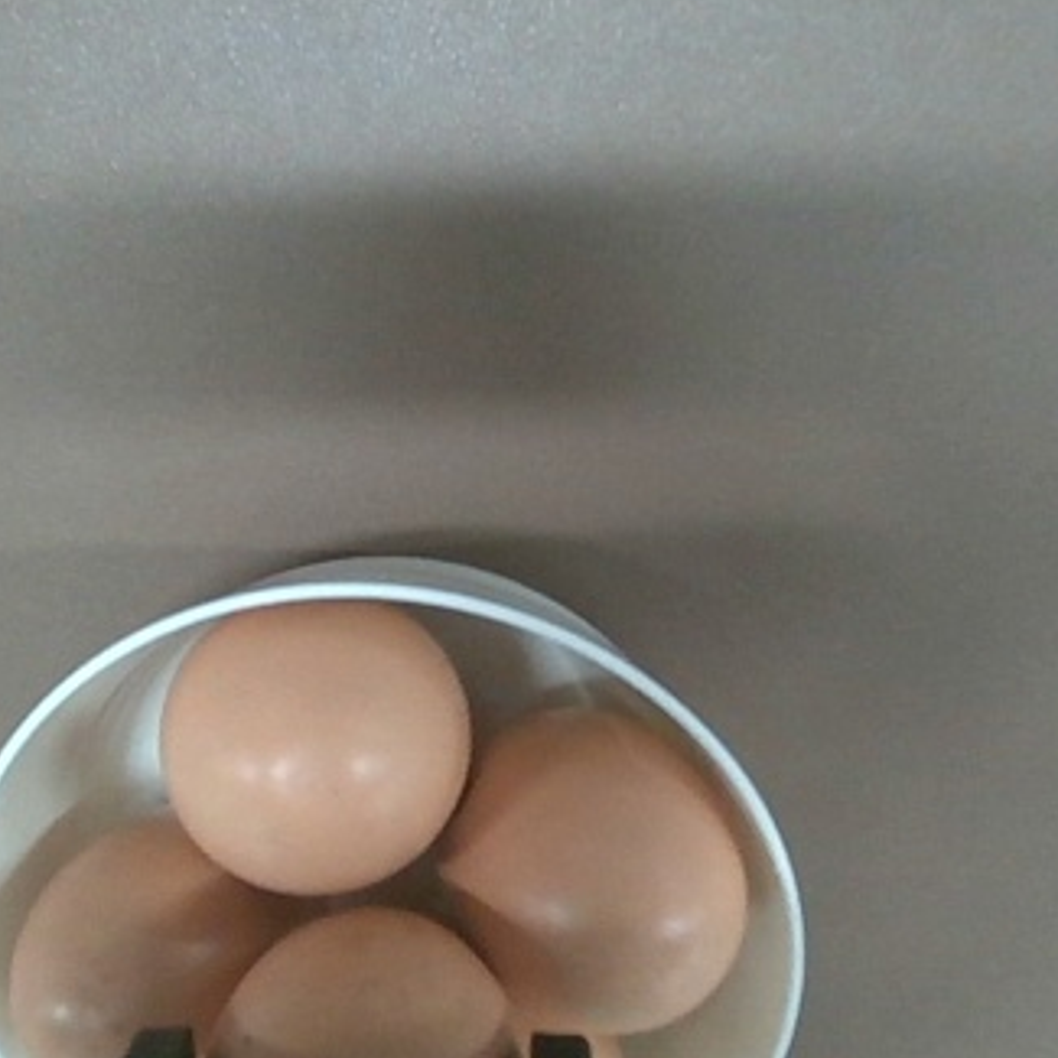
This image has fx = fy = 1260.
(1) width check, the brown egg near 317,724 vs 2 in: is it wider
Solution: no
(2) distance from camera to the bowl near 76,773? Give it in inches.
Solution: approx. 7.6 in
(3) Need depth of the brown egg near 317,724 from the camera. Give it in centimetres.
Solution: approx. 15.5 cm
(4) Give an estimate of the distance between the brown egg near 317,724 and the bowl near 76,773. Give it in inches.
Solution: approx. 2.2 in
